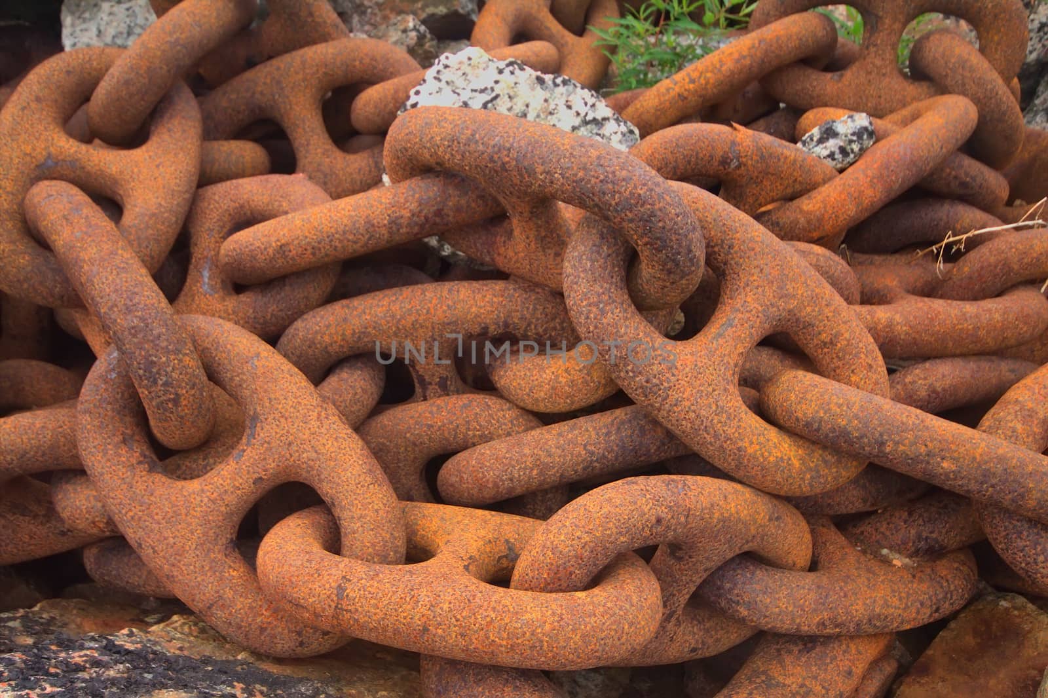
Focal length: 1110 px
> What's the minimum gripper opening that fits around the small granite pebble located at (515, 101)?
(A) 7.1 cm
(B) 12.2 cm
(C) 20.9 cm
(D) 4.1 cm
C
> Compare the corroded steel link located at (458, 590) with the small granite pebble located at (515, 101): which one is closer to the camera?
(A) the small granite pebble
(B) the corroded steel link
B
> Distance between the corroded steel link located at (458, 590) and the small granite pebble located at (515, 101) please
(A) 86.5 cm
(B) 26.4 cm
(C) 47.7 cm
C
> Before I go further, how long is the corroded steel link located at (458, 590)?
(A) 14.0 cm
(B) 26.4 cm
B
